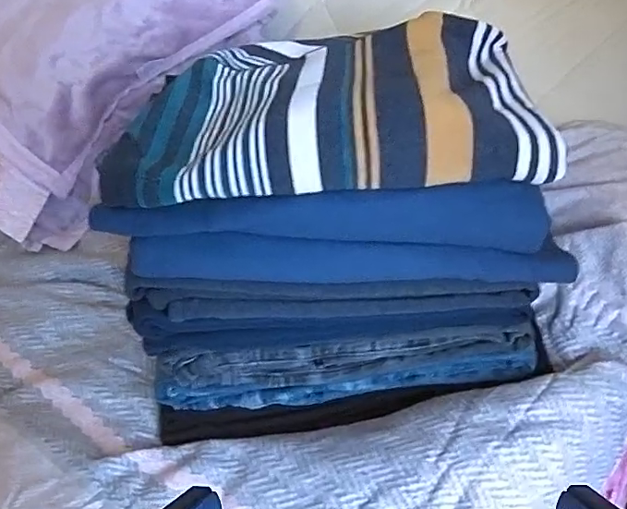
### Need the farther of the surface at (19, 137) and the surface at (285, 240) from the camera.
the surface at (19, 137)

### Tell which is farther away: the surface at (616, 116) or the surface at (525, 335).
the surface at (616, 116)

### i need the depth for the surface at (375, 393)
about 61.7 cm

